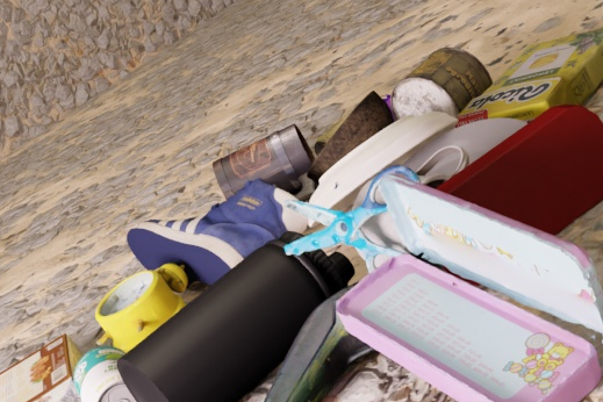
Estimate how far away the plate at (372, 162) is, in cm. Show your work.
Opposite edges: (316, 204), (437, 111)
True size ≈ 15.3 cm
Apparent size = √((437 - 316)² + (204 - 111)²) = 153 px
Focal length ≈ 1070 px
Depth = focal length × true size / apparent size = 1070 × 15.3 / 153 = 107.0 cm
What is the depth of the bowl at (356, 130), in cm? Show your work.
Opposite edges: (307, 173), (391, 109)
True size ≈ 11.7 cm
Apparent size = √((391 - 307)² + (173 - 109)²) = 106 px
Depth = focal length × true size / apparent size = 1070 × 11.7 / 106 = 118.1 cm
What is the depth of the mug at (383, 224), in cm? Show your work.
Opposite edges: (460, 147), (366, 270)
True size ≈ 12.8 cm
Apparent size = √((460 - 366)² + (270 - 147)²) = 155 px
Depth = focal length × true size / apparent size = 1070 × 12.8 / 155 = 88.4 cm
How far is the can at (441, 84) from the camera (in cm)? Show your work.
Opposite edges: (395, 120), (472, 54)
True size ≈ 11.1 cm
Apparent size = √((472 - 395)² + (120 - 54)²) = 101 px
Depth = focal length × true size / apparent size = 1070 × 11.1 / 101 = 117.6 cm
